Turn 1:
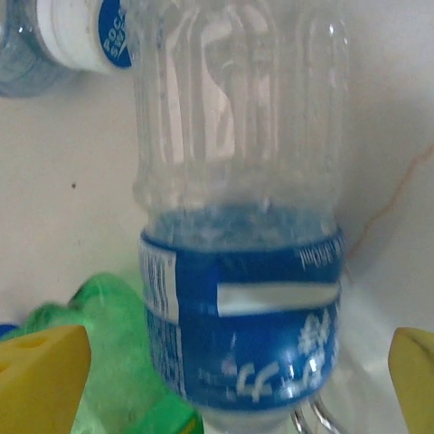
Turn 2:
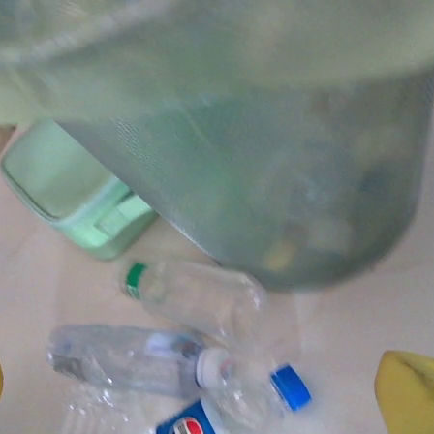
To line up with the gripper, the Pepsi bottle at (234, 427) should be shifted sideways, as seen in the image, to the left.
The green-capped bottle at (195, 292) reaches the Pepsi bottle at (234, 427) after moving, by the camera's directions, 2.5 centimeters to the right, 8.5 centimeters down and 5.9 centimeters back.
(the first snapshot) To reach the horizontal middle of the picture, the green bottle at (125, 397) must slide right.
